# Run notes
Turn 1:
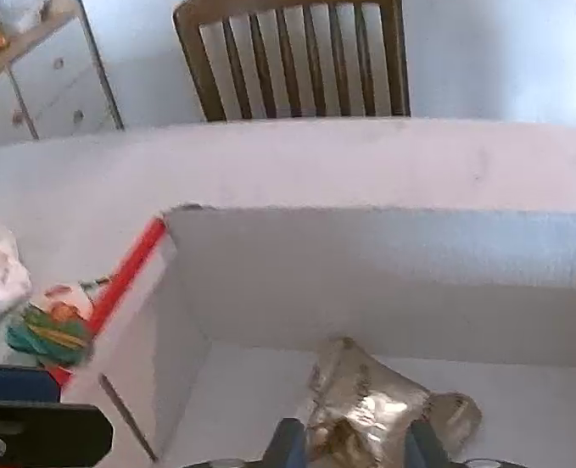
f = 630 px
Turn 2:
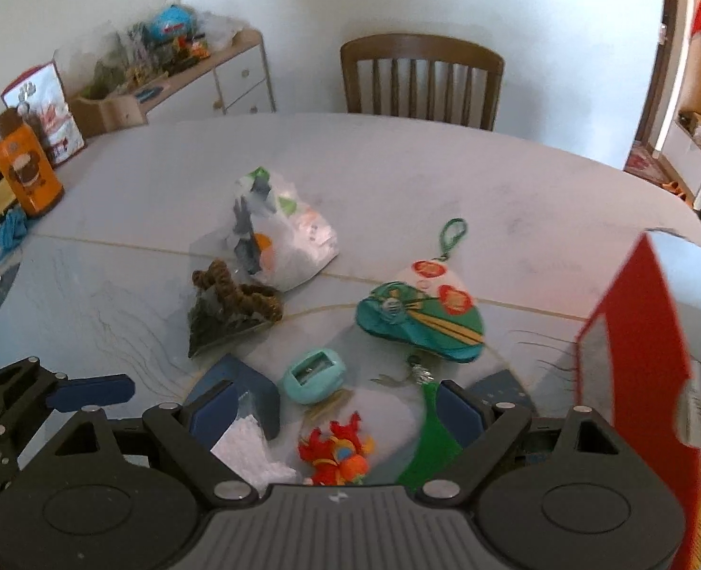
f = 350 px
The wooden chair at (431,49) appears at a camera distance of 31.9 inches.
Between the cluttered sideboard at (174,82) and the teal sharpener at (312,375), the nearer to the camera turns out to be the teal sharpener.
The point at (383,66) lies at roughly 35.2 inches from the camera.
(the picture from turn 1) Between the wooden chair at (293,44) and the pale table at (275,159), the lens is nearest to the pale table.
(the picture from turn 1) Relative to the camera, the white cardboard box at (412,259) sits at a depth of 13.4 inches.
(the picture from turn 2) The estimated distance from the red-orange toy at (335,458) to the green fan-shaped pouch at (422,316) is 3.8 inches.
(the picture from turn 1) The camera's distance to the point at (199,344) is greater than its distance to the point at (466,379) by 2.2 inches.
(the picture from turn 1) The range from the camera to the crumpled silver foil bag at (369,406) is 12.1 inches.
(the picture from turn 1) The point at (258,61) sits 50.5 inches from the camera.
